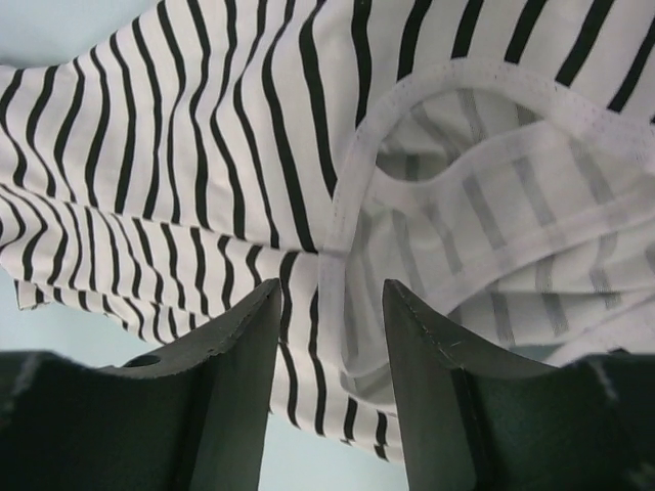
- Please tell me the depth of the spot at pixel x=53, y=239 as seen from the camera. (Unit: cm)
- 26.8 centimetres
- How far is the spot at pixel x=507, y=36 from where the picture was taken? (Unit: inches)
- 5.3 inches
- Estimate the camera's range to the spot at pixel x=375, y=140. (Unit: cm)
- 15.5 centimetres
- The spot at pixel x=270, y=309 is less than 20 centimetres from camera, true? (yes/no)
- yes
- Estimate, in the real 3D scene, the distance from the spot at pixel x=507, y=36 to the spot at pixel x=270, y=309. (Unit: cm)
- 12.3 centimetres
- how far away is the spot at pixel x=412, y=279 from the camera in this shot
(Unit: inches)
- 6.6 inches
